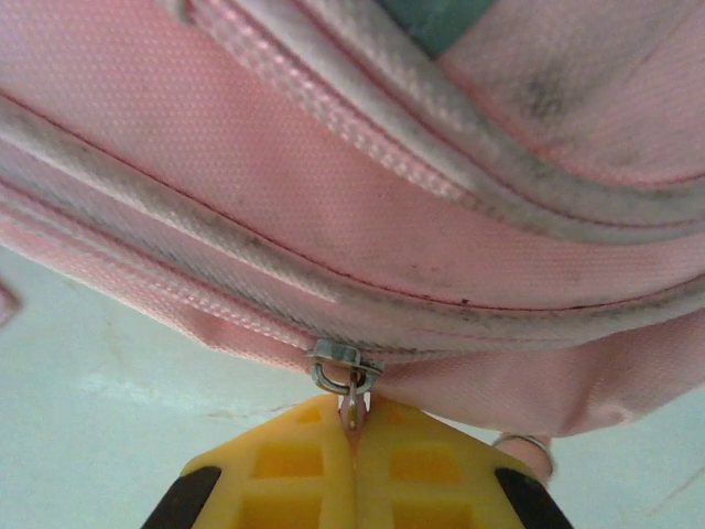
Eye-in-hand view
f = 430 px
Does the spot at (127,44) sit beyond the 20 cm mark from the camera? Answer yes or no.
no
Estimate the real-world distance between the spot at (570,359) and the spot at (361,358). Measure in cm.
~5.2 cm
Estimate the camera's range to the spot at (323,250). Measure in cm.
~7.8 cm
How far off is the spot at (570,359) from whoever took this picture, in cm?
~10.1 cm
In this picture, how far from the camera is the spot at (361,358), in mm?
~87 mm
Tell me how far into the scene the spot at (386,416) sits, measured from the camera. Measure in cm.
~8.1 cm
